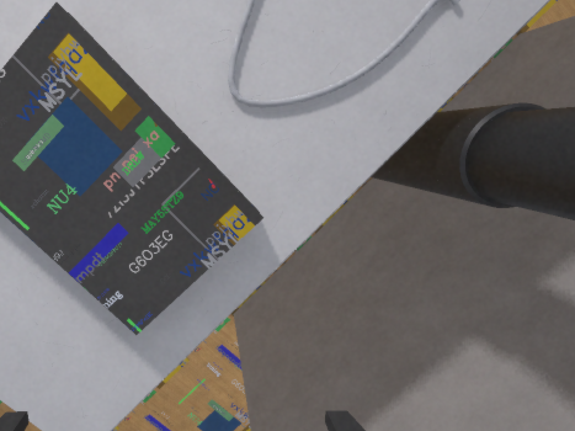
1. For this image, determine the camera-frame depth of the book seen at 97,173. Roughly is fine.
0.33 m
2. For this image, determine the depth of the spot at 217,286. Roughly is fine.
0.40 m
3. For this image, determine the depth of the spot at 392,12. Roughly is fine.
0.38 m
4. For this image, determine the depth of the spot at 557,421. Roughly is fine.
0.49 m
